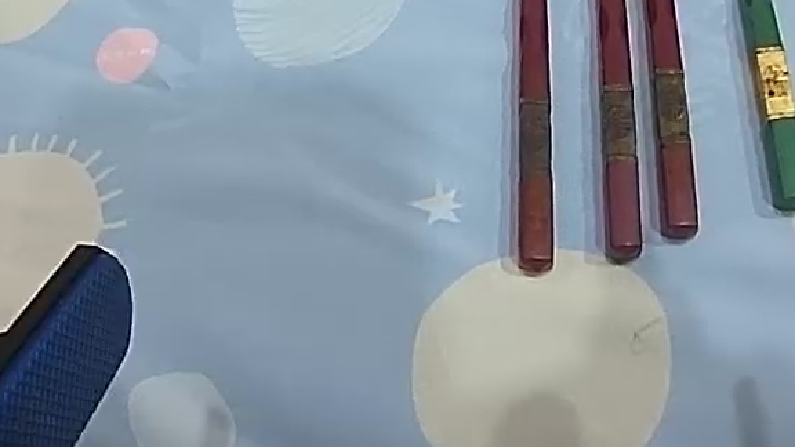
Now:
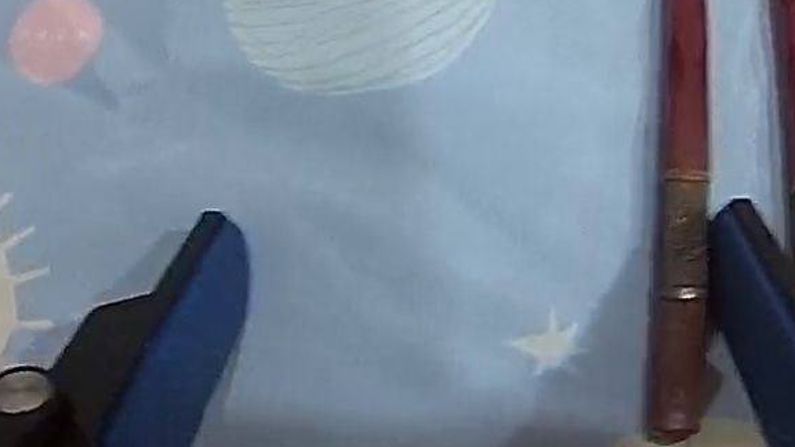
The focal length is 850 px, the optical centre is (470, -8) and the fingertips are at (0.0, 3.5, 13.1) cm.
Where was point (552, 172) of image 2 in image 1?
[445, 99]
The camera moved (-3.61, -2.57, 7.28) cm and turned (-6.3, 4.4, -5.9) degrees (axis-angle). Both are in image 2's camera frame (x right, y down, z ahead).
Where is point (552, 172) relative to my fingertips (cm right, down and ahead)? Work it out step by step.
Same point in image 1: (445, 99)
Lens distortion: small
Corrected for the turn = (445, 99) rotated by (6.3, -4.4, 5.9) degrees = (374, -1)
Parallax in x = 374 − 552 = -178 px
Pixels from centre = 374 − 470 = -96 px
Depth = (focal length × move right − pixels from centre × move ahead) ÷ parallax = (850 × (-3.61) − (-96) × 7.28) ÷ (-178) = (-3068.5 − (-698.88)) ÷ (-178) = -2369.62 ÷ (-178) = 13.3 cm
Right of the camera = (x − centre x) × depth ÷ focal length = (552 − 470) × 13.3 ÷ 850 = 1.3 cm
Down from the camera = (y − centre y) × depth ÷ focal length = (172 − (-8)) × 13.3 ÷ 850 = 2.8 cm
Offset = (right, down, depth) − fingertips = (1.3, 2.8, 13.3) − (0.0, 3.5, 13.1) = (1.3, -0.7, 0.2) cm
Between the fingers? yes
